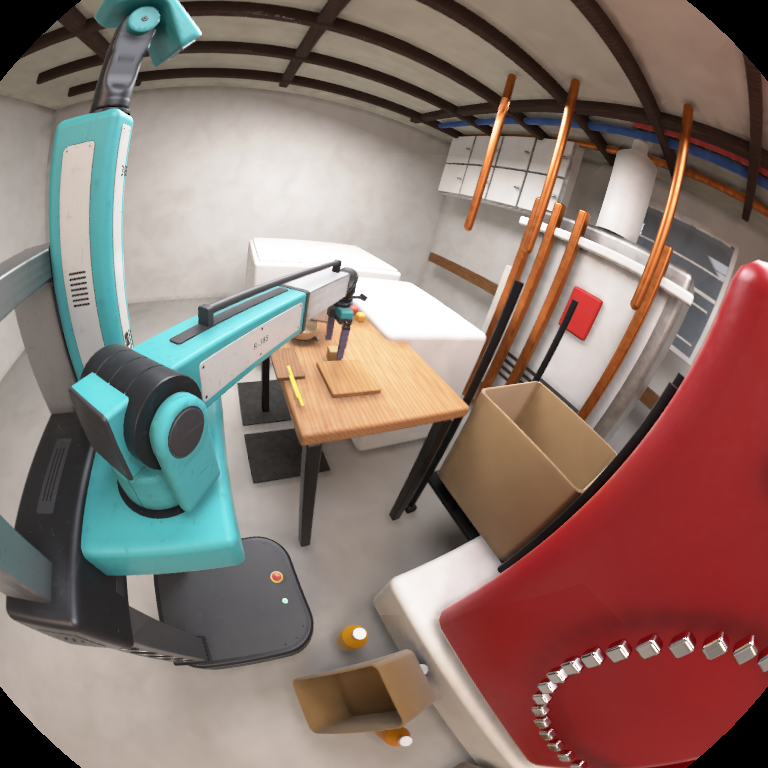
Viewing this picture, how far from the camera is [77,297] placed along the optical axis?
0.24 m

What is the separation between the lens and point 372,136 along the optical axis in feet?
9.29

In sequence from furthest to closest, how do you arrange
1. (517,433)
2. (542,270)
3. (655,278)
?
(542,270) → (655,278) → (517,433)

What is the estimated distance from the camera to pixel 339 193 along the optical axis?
10.468ft

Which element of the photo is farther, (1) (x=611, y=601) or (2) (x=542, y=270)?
(2) (x=542, y=270)

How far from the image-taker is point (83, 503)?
230 millimetres

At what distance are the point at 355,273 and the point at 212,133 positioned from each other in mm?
3209

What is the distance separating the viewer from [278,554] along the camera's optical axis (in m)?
0.94

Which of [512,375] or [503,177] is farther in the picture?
[503,177]

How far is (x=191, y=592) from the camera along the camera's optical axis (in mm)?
691

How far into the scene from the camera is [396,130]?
113.17 inches

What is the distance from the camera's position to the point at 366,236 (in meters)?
3.73

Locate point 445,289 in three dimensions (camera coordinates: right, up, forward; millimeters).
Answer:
(905, 1390, 4121)

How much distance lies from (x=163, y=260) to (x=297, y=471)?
313.4 cm

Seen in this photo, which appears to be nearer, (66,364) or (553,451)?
(66,364)

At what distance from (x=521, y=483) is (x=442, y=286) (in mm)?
3736

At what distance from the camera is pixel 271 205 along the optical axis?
2.92m

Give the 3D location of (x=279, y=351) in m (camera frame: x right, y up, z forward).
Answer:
(-0.399, 0.124, 1.073)

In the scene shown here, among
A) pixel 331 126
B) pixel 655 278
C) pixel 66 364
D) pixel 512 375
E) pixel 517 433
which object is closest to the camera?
pixel 66 364

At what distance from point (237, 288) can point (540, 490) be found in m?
3.84

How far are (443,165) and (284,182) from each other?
7.565 ft

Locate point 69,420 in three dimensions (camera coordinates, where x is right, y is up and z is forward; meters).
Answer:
(-0.560, -0.065, 0.305)

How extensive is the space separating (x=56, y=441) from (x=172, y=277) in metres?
3.58
